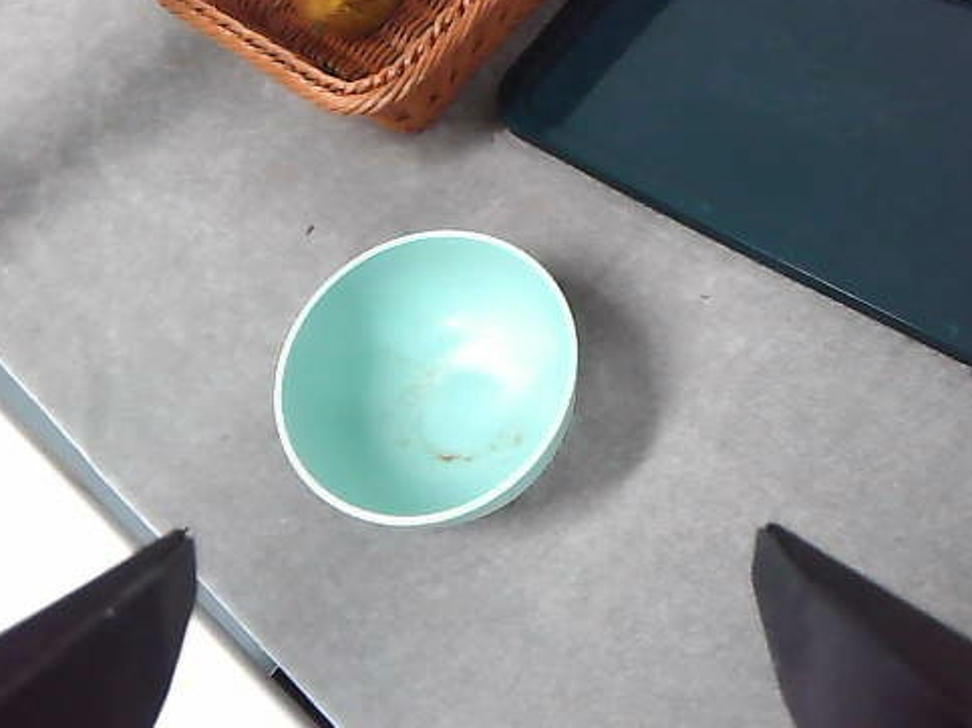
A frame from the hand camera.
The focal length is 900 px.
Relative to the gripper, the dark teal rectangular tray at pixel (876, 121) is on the right.
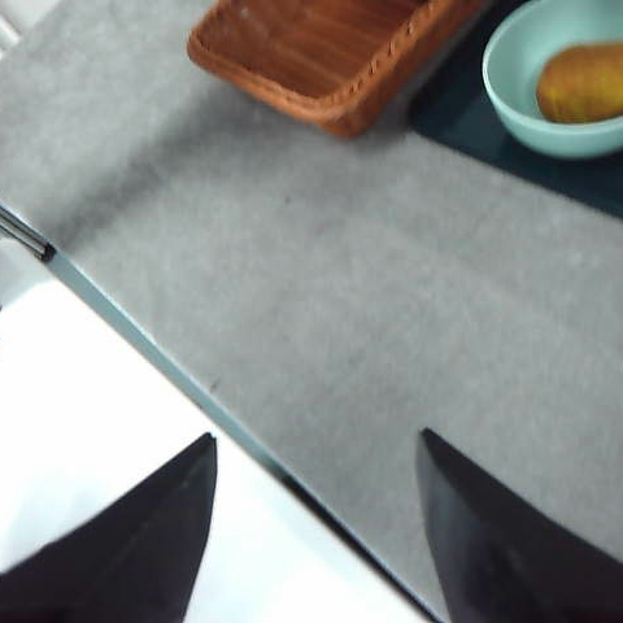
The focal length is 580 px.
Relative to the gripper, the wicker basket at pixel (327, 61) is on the right.
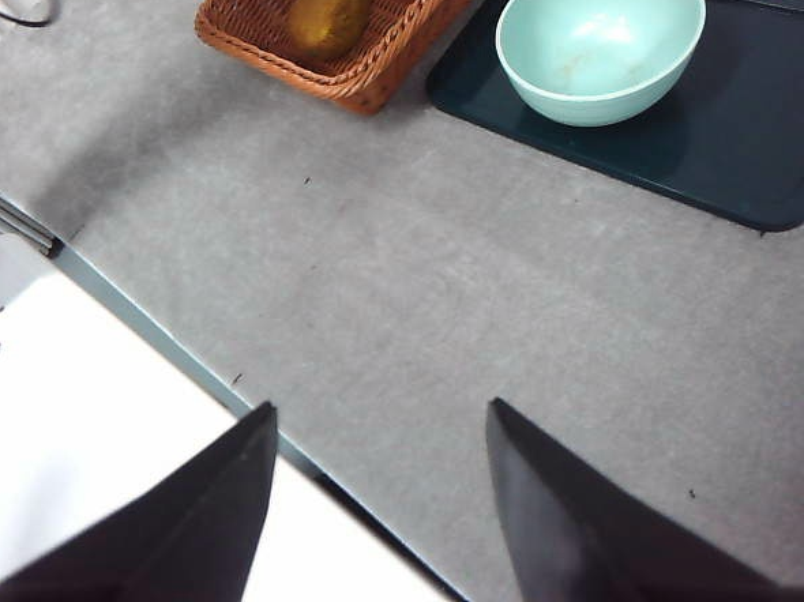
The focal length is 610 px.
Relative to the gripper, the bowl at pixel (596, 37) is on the right.
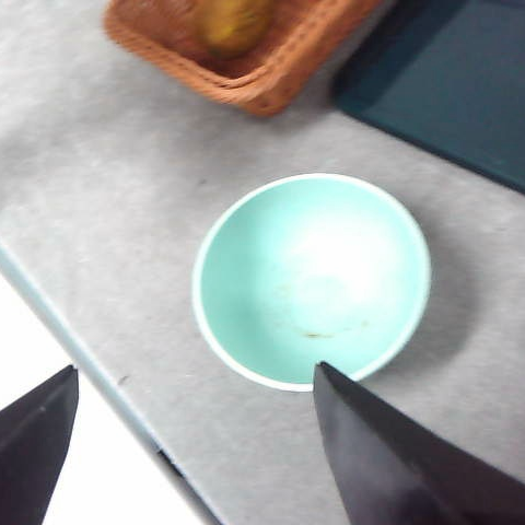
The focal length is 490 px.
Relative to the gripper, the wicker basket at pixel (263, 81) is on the right.
